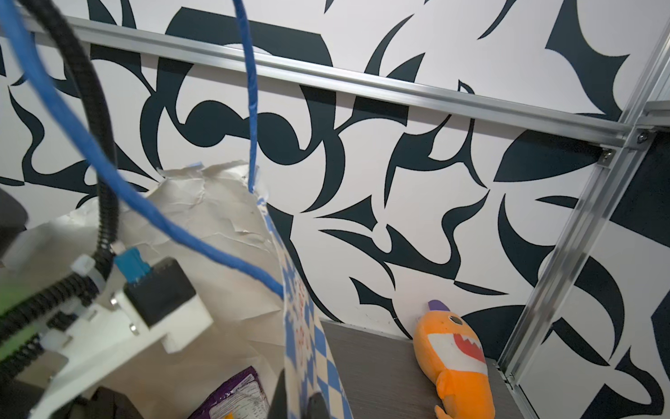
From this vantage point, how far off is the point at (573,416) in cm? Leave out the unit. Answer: 47.7
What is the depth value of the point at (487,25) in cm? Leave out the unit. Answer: 48.5
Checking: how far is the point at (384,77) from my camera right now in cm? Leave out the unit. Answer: 49.1
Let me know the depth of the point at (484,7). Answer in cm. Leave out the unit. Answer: 47.8
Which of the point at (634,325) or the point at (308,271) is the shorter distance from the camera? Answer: point at (634,325)
